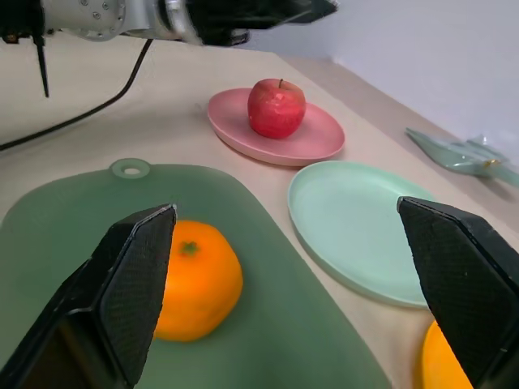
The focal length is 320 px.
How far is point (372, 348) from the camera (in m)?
0.23
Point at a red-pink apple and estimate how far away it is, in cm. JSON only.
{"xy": [277, 108], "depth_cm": 40.4}
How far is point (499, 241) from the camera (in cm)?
6.8
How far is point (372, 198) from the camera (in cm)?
37.3
